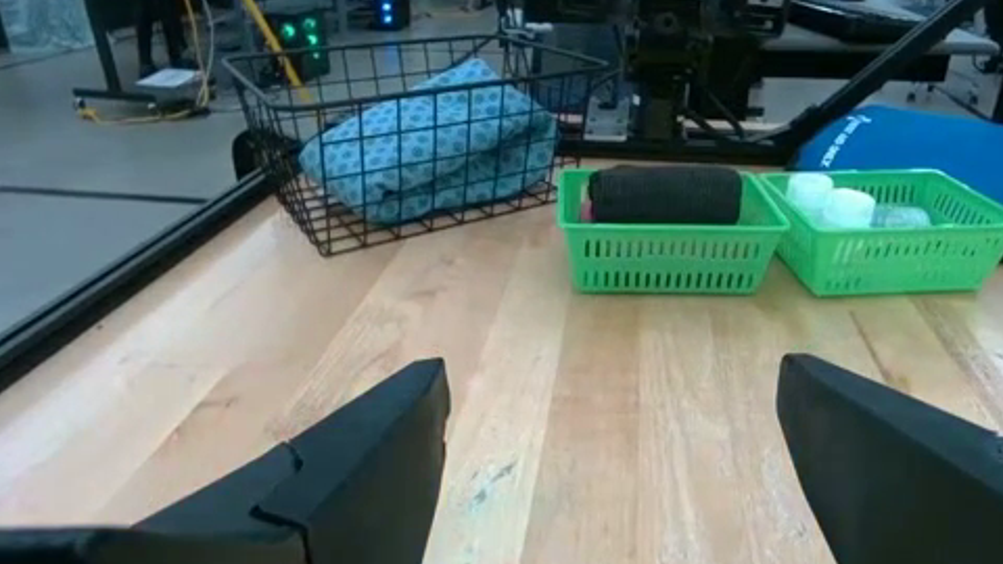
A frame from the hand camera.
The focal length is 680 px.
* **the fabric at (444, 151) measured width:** 11 centimetres
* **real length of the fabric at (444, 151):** 20 centimetres
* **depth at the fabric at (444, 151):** 58 centimetres
